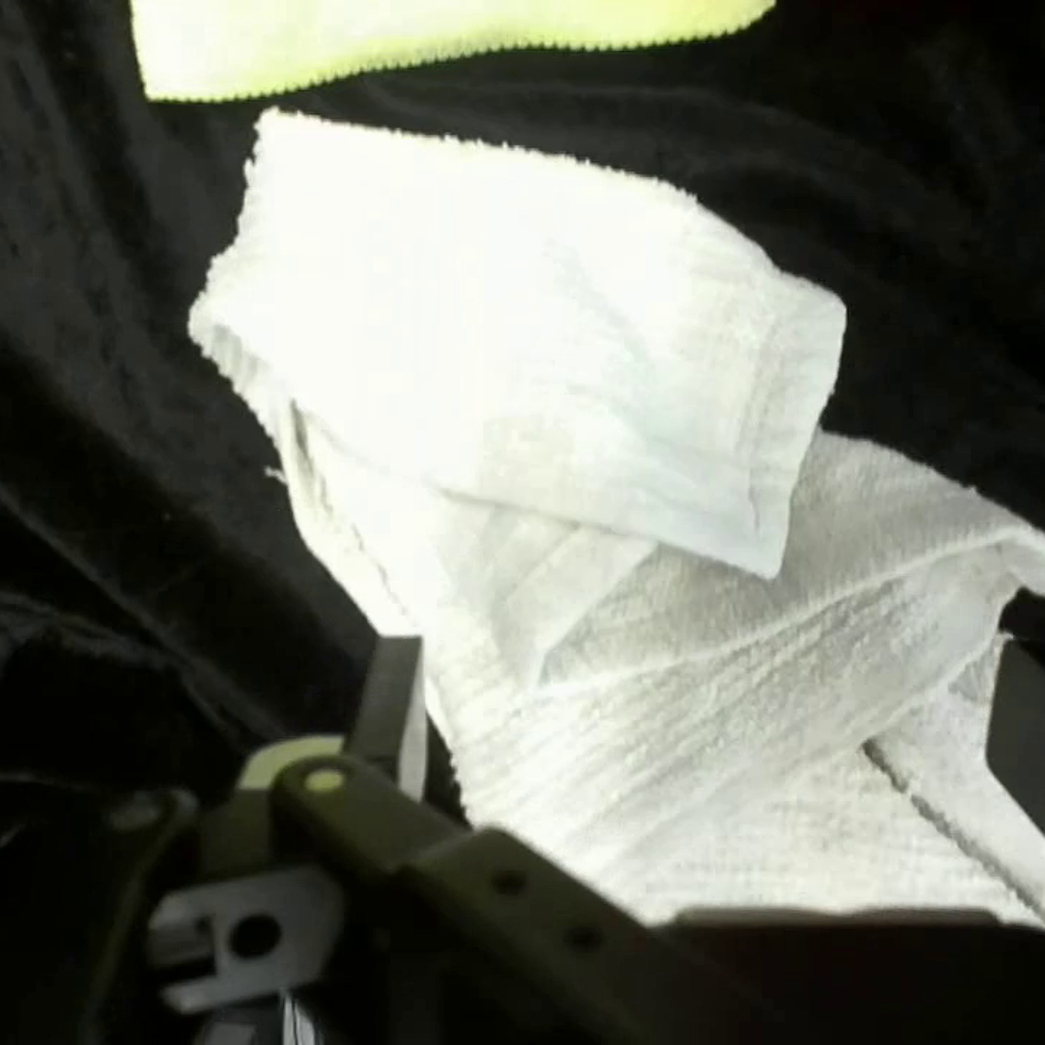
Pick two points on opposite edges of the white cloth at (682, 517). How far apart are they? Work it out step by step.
Real size ≈ 12.2 cm
Edges: (447, 737), (835, 374)
Size in pixels = √((835 - 447)² + (737 - 374)²) = 531 px
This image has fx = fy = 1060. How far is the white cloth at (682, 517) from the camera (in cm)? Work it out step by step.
Distance = focal length · real size / size in pixels = 1060 · 12.2 / 531 = 24.4 cm
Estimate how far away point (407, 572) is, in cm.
25.5
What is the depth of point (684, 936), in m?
0.096
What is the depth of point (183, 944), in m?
0.109
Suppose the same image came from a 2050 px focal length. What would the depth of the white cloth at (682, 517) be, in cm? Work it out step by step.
Distance = focal length · real size / size in pixels = 2050 · 12.2 / 531 = 47.1 cm
